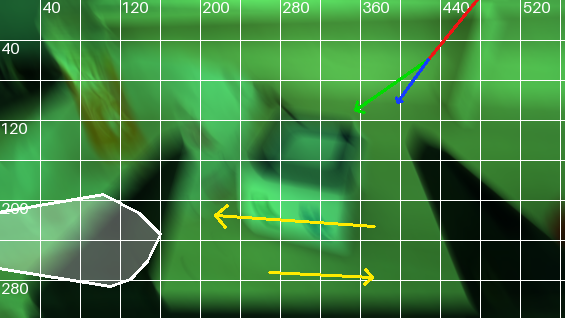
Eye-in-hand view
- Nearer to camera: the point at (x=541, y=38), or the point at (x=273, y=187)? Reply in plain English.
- The point at (x=273, y=187) is closer to the camera.
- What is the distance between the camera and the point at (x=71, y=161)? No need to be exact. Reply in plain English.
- I'd say 39 centimetres.
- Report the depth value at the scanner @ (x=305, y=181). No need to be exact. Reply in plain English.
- 26 centimetres.
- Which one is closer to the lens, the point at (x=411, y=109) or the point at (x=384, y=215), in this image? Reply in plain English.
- It's the point at (x=384, y=215).
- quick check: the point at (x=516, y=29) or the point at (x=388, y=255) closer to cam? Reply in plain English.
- That would be the point at (x=388, y=255).
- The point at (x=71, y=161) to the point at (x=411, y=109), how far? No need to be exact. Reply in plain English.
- approx 54 centimetres
